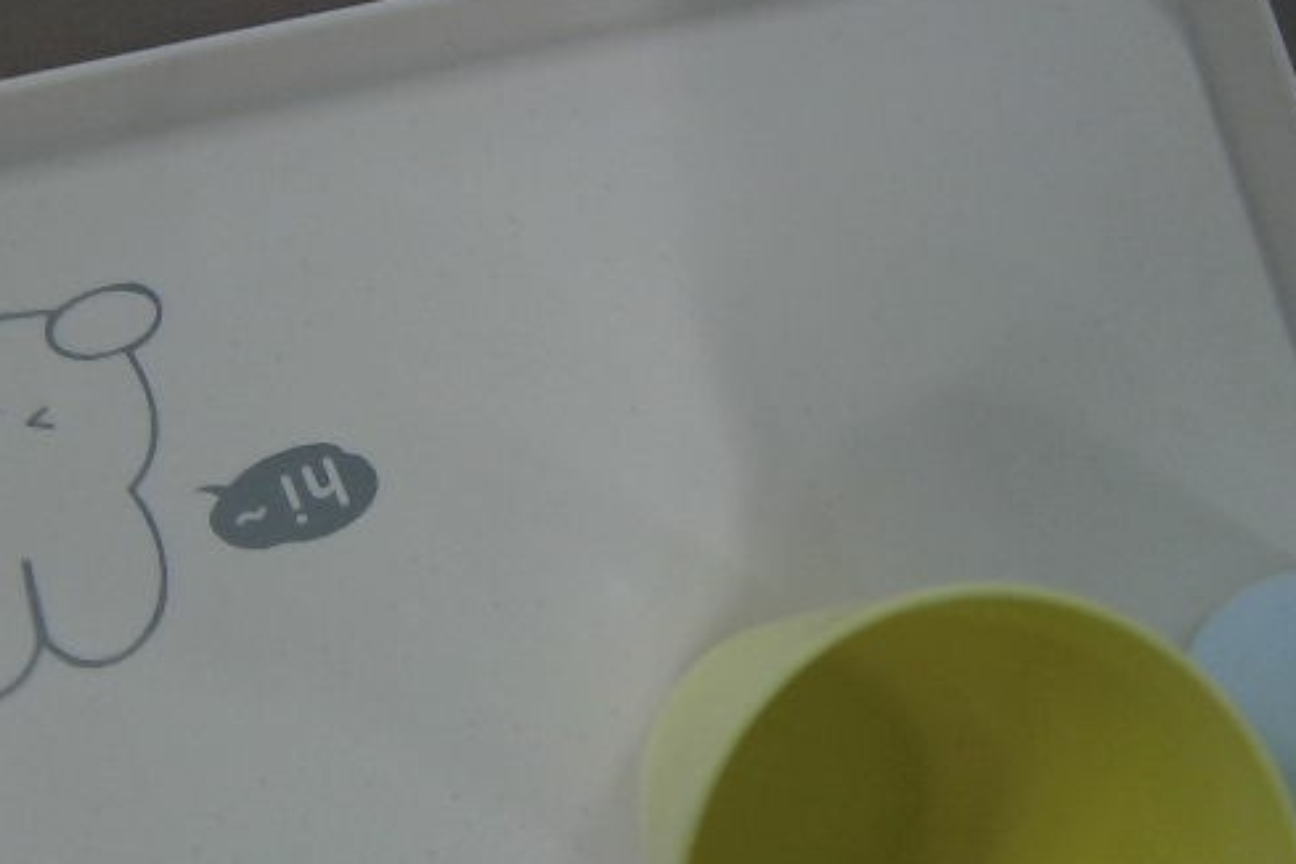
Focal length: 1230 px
(1) Consider two statements: the yellow cup near <976, 769> is to the right of the small dark speech bubble near <308, 491>, and the yellow cup near <976, 769> is to the left of the small dark speech bubble near <308, 491>. Which statement holds, the first claim or the second claim?
Solution: the first claim
(2) To get the small dark speech bubble near <308, 491> out of the picture by the shortest sideways route, do I slide it right or left?
Solution: left
